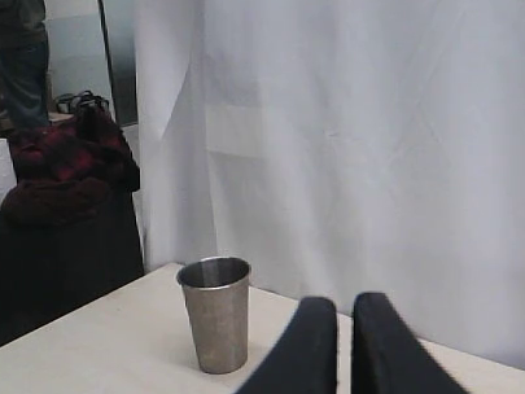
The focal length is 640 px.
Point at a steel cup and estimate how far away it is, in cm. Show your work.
Position in the image: (215, 312)
Opposite edges: (213, 257), (213, 373)
Apparent size = 373 - 257 = 116 px
Real size ≈ 15.0 cm
Depth = focal length * real size / apparent size = 640 * 15.0 / 116 = 82.8 cm
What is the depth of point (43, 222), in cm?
108.3
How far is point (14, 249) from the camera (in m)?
1.047
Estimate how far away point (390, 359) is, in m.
0.089
